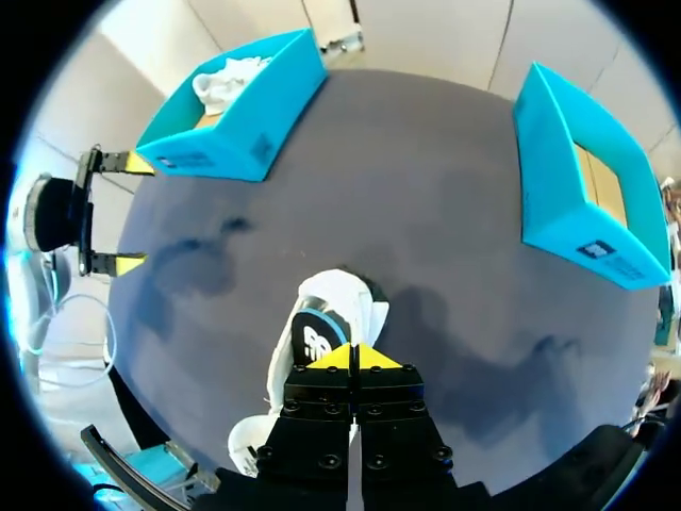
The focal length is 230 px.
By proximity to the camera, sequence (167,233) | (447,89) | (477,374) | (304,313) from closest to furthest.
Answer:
(304,313) → (477,374) → (447,89) → (167,233)

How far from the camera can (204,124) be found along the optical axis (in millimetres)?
409

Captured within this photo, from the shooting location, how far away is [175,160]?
0.984 feet

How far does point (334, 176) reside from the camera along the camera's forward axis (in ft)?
1.026

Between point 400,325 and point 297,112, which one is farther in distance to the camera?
point 297,112

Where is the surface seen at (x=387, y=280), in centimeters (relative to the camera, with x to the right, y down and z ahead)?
(4.0, 2.3, 27.4)

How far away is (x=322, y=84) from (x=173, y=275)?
499mm

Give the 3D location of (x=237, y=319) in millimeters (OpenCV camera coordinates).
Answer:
(-175, 87, 296)

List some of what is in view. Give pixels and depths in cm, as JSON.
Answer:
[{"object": "sneaker", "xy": [310, 331], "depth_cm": 18.4}]

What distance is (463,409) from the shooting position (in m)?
0.225

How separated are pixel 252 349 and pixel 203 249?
7.70 inches

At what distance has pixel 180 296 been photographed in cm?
32.3

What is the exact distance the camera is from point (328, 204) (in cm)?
30.5

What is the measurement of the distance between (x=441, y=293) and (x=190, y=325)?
407 mm

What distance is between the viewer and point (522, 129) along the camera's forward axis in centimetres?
25.4

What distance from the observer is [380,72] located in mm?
354

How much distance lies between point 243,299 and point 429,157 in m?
0.349

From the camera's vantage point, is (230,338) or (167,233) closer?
(230,338)
